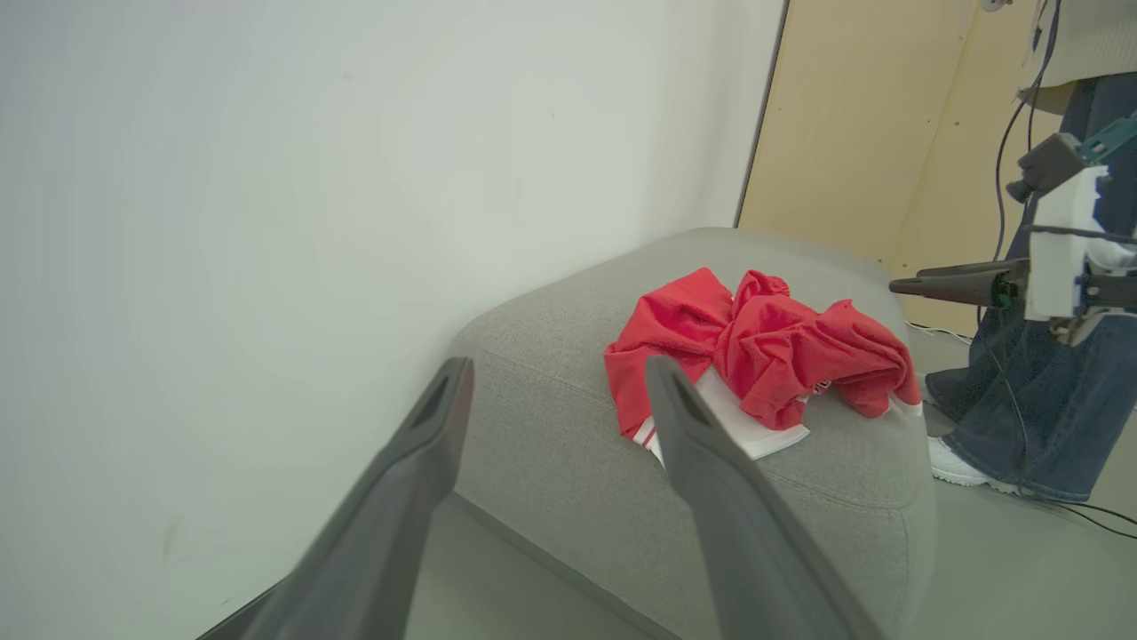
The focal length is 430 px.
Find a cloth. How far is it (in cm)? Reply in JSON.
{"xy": [779, 348], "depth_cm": 35.3}
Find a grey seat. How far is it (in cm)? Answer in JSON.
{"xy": [566, 483], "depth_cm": 44.6}
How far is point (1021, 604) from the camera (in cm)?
55.8
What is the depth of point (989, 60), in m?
1.237
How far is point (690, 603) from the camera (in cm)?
38.9
